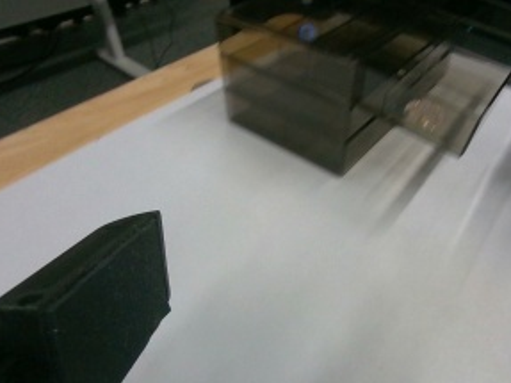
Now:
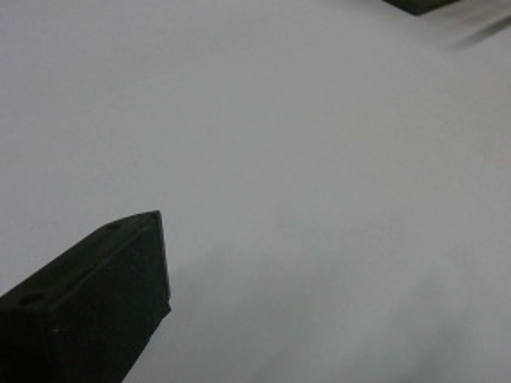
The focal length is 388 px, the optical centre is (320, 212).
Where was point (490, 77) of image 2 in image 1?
[423, 264]
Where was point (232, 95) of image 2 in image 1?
out of view
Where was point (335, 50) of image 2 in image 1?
[255, 268]
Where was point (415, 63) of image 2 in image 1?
[343, 264]
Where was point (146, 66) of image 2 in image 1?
hidden
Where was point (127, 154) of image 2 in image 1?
out of view
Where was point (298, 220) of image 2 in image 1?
out of view
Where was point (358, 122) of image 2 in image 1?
out of view
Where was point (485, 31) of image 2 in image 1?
[413, 181]
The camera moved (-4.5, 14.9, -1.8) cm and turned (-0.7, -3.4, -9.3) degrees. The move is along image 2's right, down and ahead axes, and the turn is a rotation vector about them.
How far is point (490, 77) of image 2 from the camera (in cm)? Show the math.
Match in image 1: (423, 264)
Lens distortion: small
Corrected for the turn = (423, 264) rotated by (0.7, 3.4, 9.3) degrees = (438, 278)
Parallax in y = 278 − 77 = 201 px
Pixels from centre = 278 − 212 = 66 px
Depth = (focal length × move down − pixels from centre × move ahead) / parallax = (388 × 14.9 − 66 × (-1.8)) / 201 = (5781.2 − (-118.8)) / 201 = 5900 / 201 = 29.4 cm
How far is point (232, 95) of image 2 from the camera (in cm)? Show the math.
Match in image 1: out of view, so can't triangulate
Depth ≈ 23.2 cm
